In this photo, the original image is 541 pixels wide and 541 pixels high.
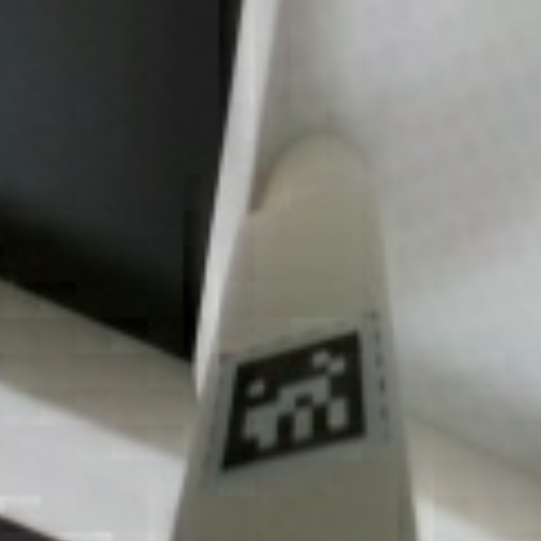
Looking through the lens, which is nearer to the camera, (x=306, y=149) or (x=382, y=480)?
(x=382, y=480)

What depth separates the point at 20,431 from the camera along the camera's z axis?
169mm

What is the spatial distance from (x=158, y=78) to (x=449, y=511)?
9.3 cm

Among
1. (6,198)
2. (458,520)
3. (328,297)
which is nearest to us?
(328,297)

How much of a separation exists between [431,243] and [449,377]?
22 millimetres

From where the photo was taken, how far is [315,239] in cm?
13.8

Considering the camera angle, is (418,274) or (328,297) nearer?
(328,297)

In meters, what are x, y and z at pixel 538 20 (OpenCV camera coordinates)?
(0.062, -0.033, 0.164)

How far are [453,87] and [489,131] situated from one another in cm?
1.1

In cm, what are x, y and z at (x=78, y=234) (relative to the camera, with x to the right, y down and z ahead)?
(-5.0, -0.5, 18.8)

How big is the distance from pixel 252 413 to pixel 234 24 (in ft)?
0.28

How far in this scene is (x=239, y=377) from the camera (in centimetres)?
11.0

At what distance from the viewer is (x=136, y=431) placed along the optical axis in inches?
6.69

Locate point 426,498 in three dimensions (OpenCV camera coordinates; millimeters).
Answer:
(38, 31, 168)

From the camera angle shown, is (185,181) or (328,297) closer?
(328,297)

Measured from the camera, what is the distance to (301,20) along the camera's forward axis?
16.9cm

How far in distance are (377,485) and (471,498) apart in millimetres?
94

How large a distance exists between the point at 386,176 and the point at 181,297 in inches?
2.25

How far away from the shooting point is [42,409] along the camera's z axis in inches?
6.58

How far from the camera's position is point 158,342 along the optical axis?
0.628 ft

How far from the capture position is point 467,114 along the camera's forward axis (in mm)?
170

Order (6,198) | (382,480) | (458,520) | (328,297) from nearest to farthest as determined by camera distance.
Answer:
(382,480) < (328,297) < (458,520) < (6,198)

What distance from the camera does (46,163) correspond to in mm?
185
